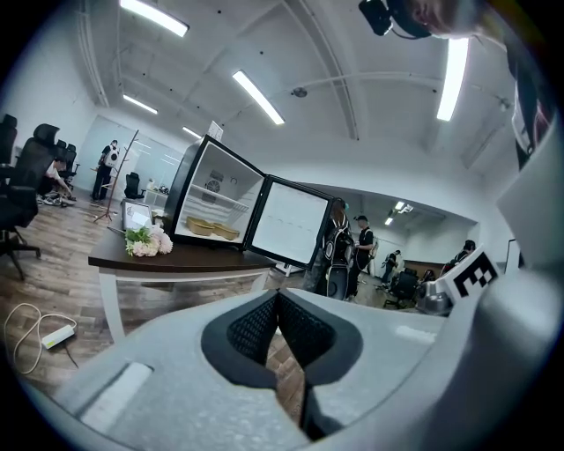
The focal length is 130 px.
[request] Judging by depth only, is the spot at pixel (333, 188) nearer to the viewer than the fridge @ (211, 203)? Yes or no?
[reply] No.
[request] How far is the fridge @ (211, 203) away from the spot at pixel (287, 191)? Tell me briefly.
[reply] Straight line: 0.48 metres.
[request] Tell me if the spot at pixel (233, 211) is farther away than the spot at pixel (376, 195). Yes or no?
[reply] No.
